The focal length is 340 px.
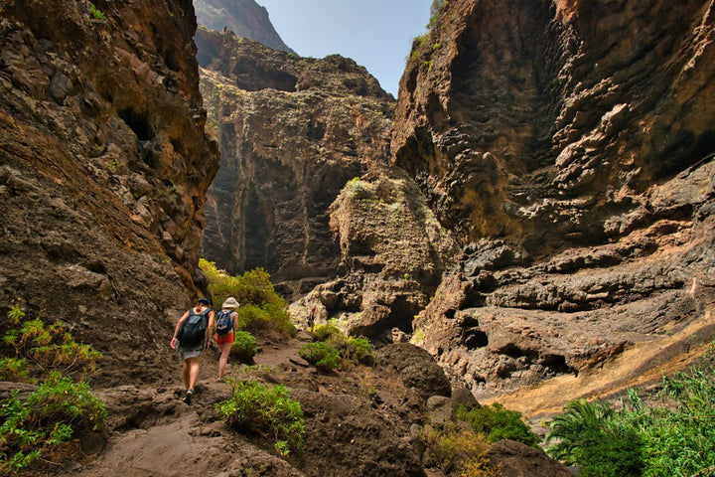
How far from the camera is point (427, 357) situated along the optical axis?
12672mm

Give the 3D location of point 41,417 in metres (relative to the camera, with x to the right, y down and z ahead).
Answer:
(-2.38, 1.35, 2.59)

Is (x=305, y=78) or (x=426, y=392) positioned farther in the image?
(x=305, y=78)

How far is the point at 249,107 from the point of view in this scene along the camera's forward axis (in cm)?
3597

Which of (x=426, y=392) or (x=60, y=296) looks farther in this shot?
(x=426, y=392)

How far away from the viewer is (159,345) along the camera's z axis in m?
5.45

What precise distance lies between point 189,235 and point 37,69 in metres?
5.12

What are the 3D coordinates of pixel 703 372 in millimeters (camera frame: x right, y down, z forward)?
(6627, 2558, 6578)

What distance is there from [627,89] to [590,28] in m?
3.44

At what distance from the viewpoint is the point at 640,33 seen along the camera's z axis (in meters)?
13.4

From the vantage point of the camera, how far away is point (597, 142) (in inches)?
579

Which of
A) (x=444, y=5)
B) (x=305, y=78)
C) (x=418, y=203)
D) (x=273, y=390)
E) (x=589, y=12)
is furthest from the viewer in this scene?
(x=305, y=78)

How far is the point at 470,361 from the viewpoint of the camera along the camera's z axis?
46.8ft

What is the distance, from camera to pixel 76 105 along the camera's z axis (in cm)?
705

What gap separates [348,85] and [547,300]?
35.8 metres

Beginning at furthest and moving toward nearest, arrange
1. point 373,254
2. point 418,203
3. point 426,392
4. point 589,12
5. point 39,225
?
point 418,203, point 373,254, point 589,12, point 426,392, point 39,225

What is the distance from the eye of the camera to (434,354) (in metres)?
16.4

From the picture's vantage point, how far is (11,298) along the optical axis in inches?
157

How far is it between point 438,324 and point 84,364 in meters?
15.4

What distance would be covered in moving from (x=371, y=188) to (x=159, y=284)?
25.5 metres

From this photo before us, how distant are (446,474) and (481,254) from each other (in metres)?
13.9

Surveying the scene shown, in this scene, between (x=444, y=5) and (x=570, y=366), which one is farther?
(x=444, y=5)

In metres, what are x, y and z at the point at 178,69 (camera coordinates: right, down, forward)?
(-5.80, -5.48, 11.11)
